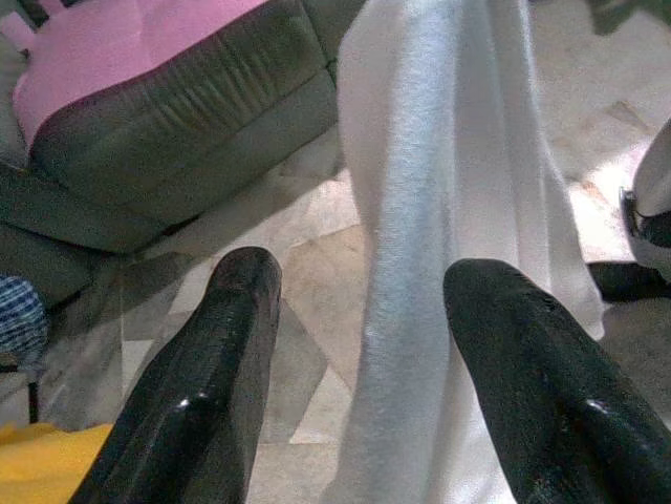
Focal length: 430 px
Using depth, how far is the spot at column 182, row 286 from the spot at column 78, row 276?
(1) 110.9 centimeters (2) 52.5 centimeters (3) 24.9 centimeters (4) 11.8 centimeters
3
Say whether the spot at column 78, row 276 sits closer to the lens than the spot at column 373, row 308 does.
(1) Yes (2) No
2
Where along the depth axis is the spot at column 606, row 190, counting from the camera?
(1) 74.7 centimeters (2) 122.5 centimeters
1
Which is more close to camera, the spot at column 182, row 286 or the spot at column 432, row 105?
(1) the spot at column 432, row 105 (2) the spot at column 182, row 286
1
Distance from camera to the spot at column 200, row 360: does it exceed 10 centimeters?
(1) Yes (2) No
2
How far are the spot at column 200, row 360 and the spot at column 57, row 242 from each other?
(1) 66.5 centimeters (2) 100.6 centimeters (3) 152.3 centimeters
2
How far into the scene is the spot at column 57, row 242, counting from the camera?
(1) 88.8 centimeters (2) 61.8 centimeters (3) 183.6 centimeters (4) 127.7 centimeters
1
